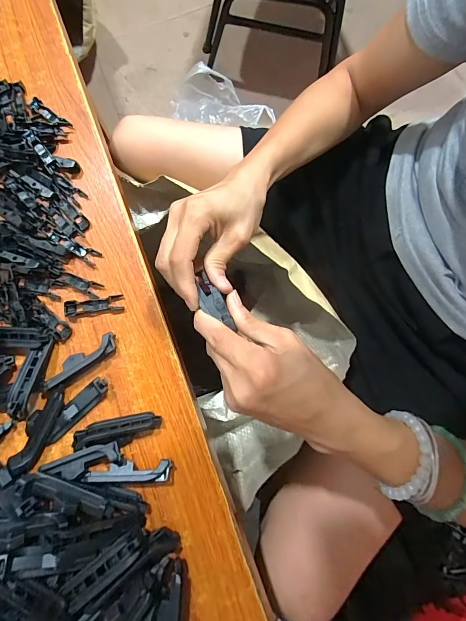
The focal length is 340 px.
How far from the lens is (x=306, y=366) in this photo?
24.1 centimetres

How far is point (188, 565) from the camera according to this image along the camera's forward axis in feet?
1.028

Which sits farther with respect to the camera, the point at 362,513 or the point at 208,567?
the point at 362,513

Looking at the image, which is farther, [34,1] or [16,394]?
[34,1]

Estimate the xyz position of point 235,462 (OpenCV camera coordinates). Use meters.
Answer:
(-0.004, 0.173, 0.460)

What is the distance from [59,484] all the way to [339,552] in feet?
0.886

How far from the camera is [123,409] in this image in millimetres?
312

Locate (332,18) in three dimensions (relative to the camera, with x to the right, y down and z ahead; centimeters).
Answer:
(22.9, -68.0, 70.1)

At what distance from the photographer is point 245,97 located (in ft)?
3.202

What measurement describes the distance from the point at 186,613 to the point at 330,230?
0.388 meters

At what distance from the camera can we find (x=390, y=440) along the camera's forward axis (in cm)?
26.3

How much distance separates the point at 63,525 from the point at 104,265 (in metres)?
0.205

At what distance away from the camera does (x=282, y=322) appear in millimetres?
538

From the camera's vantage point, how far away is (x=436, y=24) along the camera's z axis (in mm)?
241

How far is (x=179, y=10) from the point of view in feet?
3.106

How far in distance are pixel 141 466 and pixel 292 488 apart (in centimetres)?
19.5

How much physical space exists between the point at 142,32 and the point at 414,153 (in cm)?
103.9

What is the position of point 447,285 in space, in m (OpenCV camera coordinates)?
(0.196, -0.031, 0.346)

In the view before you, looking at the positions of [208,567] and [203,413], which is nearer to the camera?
[208,567]

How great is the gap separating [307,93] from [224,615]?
0.466 m

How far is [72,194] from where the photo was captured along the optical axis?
1.009 feet
